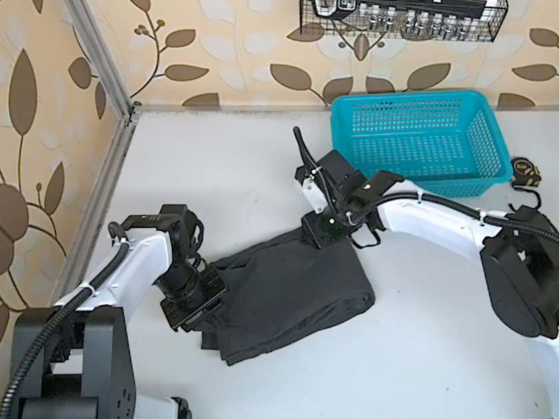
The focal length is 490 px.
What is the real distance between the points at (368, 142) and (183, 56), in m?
0.47
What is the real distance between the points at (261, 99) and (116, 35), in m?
0.36
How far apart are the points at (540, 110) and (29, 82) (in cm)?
113.4
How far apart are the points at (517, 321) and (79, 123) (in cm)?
95.2
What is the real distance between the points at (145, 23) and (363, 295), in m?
0.74
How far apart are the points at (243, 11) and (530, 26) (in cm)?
62.5
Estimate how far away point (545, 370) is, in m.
0.62
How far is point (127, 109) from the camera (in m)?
1.25
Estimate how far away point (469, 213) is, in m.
0.60
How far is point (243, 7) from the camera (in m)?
1.04
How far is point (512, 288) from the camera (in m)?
0.54
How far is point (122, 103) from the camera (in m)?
1.23
